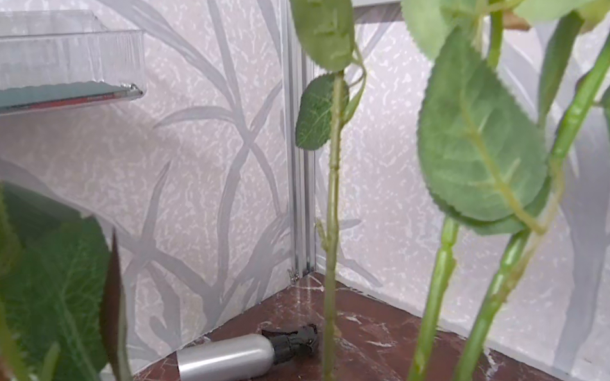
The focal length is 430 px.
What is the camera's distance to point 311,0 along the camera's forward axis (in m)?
0.168

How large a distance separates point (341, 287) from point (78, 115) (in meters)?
0.443

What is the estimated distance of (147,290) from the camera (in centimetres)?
57.4

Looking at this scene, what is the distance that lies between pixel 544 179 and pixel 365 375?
0.427m

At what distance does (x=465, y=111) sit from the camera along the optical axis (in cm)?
14.3

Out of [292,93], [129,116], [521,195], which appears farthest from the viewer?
[292,93]

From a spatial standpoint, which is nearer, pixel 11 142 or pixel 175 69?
pixel 11 142

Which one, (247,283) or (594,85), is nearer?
(594,85)

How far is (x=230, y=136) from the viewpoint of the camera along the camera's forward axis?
0.643 metres

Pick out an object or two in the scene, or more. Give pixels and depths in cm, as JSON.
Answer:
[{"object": "silver spray bottle", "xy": [231, 359], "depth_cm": 48.3}]

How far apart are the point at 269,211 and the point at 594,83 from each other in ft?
1.933

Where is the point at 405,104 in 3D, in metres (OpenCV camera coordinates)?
(0.124, -0.100, 0.613)

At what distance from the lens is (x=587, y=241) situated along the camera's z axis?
20.21 inches

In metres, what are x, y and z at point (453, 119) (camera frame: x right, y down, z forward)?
(0.043, -0.019, 0.142)

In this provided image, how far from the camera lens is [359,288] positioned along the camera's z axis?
68.7cm

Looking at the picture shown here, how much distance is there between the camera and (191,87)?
581 millimetres

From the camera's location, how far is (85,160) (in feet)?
1.601

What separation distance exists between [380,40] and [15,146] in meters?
0.461
